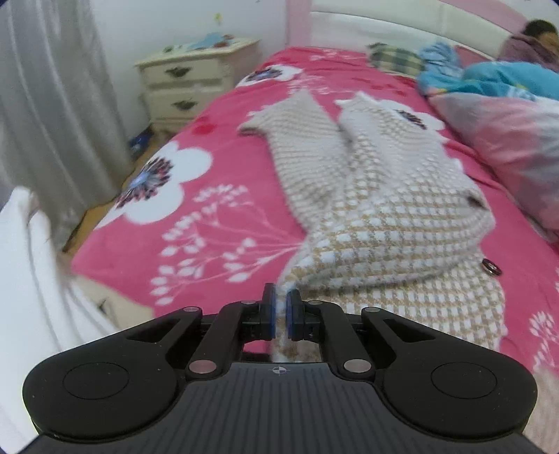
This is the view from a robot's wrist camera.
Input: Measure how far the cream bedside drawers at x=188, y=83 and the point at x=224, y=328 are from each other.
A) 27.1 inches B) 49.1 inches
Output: B) 49.1 inches
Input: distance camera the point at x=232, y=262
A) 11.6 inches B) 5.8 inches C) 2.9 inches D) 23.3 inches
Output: A) 11.6 inches
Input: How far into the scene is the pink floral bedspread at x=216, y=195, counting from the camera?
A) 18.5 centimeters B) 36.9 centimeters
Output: B) 36.9 centimeters
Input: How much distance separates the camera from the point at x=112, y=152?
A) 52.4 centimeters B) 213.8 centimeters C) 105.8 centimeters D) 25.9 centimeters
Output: C) 105.8 centimeters
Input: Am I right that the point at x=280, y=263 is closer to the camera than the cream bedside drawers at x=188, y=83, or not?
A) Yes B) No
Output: A) Yes
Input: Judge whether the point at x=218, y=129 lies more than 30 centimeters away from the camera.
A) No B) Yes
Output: B) Yes
